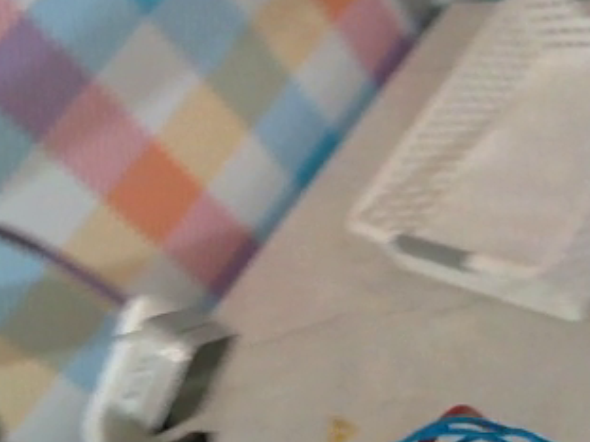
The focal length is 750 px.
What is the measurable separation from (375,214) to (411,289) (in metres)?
0.077

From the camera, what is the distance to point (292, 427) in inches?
25.66

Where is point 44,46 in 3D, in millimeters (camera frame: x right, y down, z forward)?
(-240, -166, 736)

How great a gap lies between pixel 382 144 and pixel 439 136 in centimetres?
15.4

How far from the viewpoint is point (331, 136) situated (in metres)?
0.965

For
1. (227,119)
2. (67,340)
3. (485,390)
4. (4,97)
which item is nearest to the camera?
(485,390)

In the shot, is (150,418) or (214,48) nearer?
(150,418)

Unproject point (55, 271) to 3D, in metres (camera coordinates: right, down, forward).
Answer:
(-0.248, 0.053, 0.778)

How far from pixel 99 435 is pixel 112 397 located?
0.016m

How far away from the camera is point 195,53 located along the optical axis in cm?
83.2

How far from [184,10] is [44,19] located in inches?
5.94

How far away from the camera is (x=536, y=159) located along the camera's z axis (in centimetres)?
67.8

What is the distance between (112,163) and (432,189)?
0.336 m

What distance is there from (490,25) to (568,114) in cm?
11.1

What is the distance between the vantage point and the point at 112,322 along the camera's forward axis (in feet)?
2.711

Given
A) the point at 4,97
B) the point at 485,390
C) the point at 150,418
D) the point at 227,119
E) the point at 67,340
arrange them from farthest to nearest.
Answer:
the point at 227,119 → the point at 67,340 → the point at 4,97 → the point at 485,390 → the point at 150,418

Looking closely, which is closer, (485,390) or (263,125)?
(485,390)

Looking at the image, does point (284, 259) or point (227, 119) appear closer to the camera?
point (284, 259)

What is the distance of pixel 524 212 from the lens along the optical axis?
2.116 feet

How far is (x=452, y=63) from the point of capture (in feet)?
2.839

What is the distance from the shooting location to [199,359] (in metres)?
0.283

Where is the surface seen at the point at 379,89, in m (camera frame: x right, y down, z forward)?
(0.112, -0.172, 0.997)

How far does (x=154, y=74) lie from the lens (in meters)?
0.807
